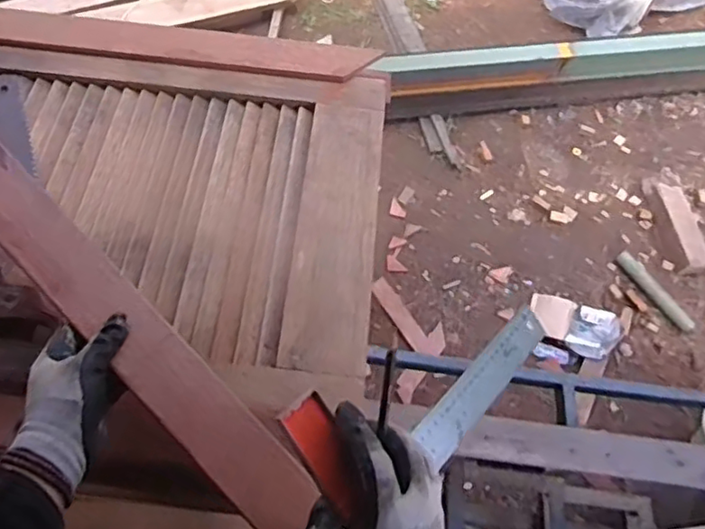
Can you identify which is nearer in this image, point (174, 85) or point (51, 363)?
point (51, 363)

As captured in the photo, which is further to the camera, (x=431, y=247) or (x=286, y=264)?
(x=431, y=247)

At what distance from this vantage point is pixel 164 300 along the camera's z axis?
0.727 meters

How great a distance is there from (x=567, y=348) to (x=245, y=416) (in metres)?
1.785

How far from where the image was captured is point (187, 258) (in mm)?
752

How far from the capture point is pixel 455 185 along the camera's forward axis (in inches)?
96.81

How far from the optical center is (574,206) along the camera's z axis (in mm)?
2447

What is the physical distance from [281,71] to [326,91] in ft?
0.240

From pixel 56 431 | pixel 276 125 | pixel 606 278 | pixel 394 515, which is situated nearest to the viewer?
pixel 394 515

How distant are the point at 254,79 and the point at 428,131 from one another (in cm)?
175.5

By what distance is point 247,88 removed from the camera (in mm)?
858

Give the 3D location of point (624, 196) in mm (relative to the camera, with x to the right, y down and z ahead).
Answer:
(1079, -282, 2459)

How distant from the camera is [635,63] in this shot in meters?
2.510

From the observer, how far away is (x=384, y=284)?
2.332 m

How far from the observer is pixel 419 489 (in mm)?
474

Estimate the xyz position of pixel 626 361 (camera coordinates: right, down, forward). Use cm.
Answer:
(95.2, 32.1, 224.4)

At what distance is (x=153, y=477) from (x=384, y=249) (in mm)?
1711

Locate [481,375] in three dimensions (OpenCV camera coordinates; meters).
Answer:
(0.123, 0.102, 0.614)

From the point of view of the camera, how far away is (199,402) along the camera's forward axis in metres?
0.598

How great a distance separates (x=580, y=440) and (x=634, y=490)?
1.616 feet

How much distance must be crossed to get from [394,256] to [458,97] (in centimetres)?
73.2

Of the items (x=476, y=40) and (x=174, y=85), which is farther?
(x=476, y=40)

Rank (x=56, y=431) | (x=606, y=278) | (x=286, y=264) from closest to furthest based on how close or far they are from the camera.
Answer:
(x=56, y=431)
(x=286, y=264)
(x=606, y=278)
